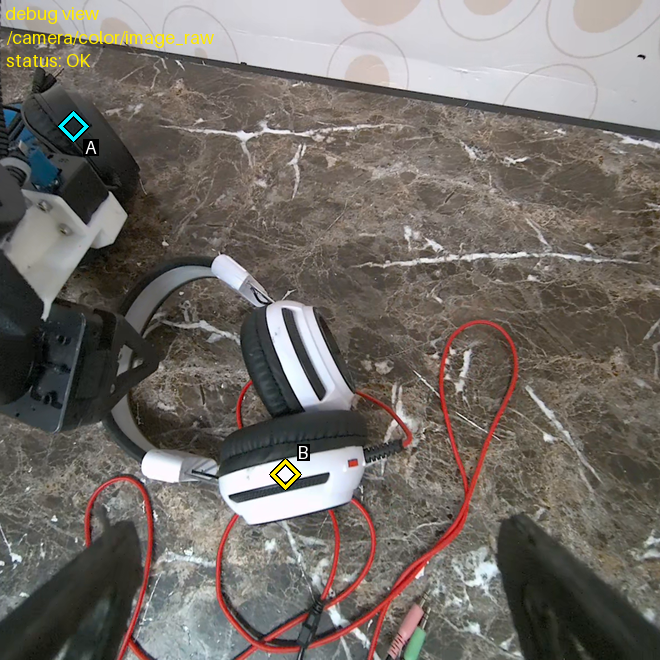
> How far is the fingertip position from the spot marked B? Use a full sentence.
The spot marked B sits 4.6 inches from the gripper's fingertips.
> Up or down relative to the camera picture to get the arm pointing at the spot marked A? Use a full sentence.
For pointing at the spot marked A, the required shift in the wrist image is up.
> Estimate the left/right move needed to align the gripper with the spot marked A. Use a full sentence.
Laterally, the spot marked A lies away from the gripper tips by 7.8 inches to the left.
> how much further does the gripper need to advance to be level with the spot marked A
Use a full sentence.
Along where the gripper points, the separation between its tips and the spot marked A is 11.0 inches.
